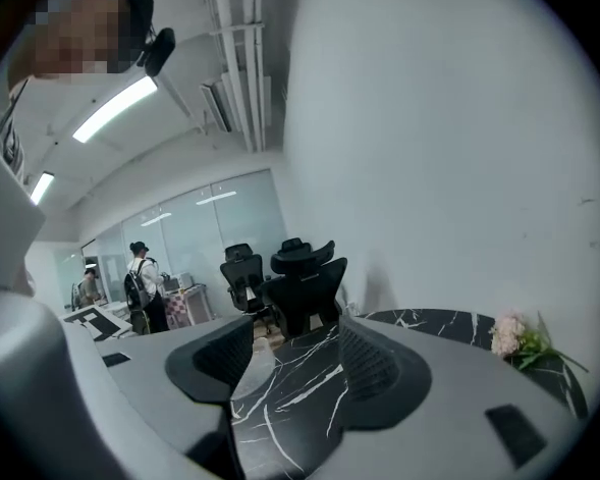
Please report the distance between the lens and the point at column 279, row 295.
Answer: 84.3 cm
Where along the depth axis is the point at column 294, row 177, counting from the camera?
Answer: 227.0 cm
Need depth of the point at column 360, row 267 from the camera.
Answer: 104.2 cm
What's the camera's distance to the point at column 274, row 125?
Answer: 249.3 cm
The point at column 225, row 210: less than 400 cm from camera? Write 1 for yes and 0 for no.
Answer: 1
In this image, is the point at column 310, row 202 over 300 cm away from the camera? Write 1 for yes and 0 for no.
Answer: 0
